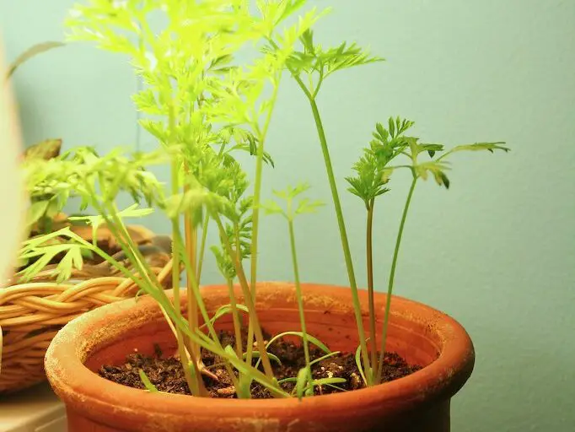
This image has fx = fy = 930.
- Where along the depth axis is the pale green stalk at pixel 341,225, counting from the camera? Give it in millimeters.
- Approx. 349 mm
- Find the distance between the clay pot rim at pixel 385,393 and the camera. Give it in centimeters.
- Approx. 30.7 cm
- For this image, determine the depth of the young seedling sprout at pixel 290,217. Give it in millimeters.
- Approx. 328 mm
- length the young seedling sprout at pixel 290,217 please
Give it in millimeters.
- Approx. 74 mm
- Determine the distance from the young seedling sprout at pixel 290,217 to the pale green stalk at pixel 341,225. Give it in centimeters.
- Approx. 2.9 cm
